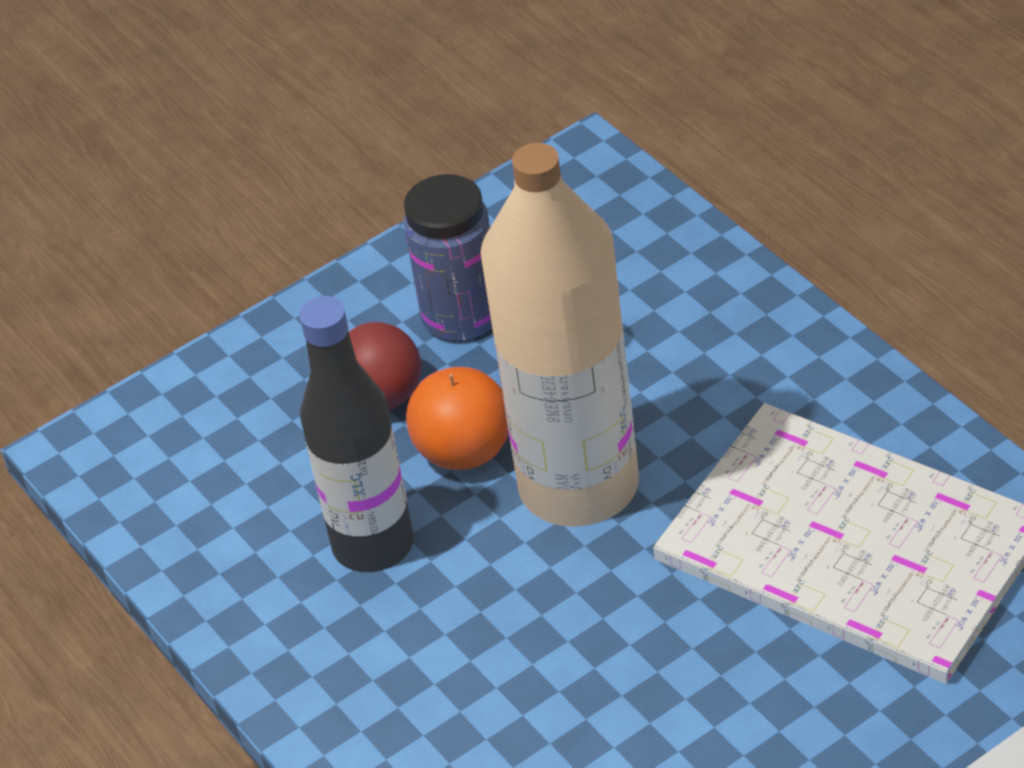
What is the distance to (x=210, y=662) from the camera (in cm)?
187.7

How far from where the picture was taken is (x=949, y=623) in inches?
71.45

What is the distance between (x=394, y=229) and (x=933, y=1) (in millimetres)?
1329

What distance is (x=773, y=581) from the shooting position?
1856mm

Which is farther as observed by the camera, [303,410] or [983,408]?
[983,408]

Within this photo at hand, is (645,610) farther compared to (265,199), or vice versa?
(265,199)

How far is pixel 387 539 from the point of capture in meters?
1.90

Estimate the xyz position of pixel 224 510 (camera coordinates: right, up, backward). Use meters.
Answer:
(-0.210, -0.092, -1.974)

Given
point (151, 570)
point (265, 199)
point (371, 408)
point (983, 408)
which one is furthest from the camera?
point (265, 199)

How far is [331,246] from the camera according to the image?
122.28 inches

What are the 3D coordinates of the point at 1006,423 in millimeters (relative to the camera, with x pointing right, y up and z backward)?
(513, -41, -2808)

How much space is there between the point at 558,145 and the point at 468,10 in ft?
3.94

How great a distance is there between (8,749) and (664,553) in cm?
100.2

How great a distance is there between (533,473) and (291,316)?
30.1cm

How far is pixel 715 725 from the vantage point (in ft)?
5.89

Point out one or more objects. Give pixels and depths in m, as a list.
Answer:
- bottle [351, 447]: 1.824 m
- book [851, 541]: 1.873 m

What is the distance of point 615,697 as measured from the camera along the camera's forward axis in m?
1.82

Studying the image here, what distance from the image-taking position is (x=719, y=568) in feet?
6.13
